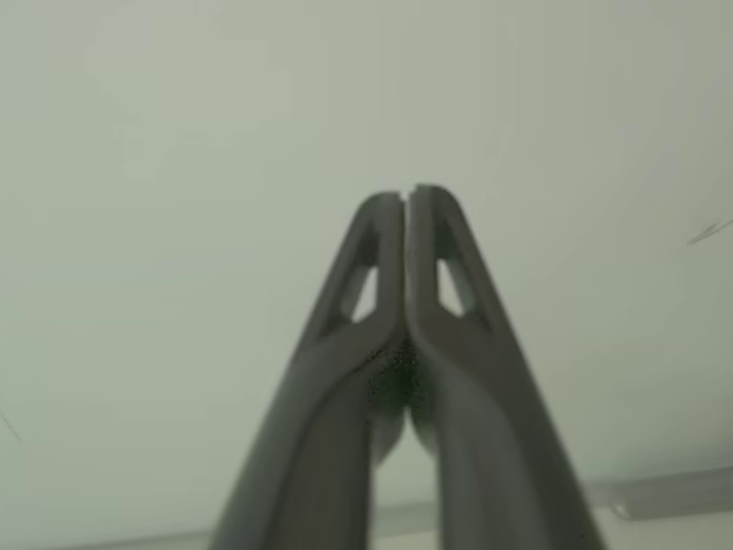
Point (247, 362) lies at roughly 30 inches from the camera.
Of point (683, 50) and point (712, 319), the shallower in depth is point (683, 50).
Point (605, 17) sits 22 inches from the camera.
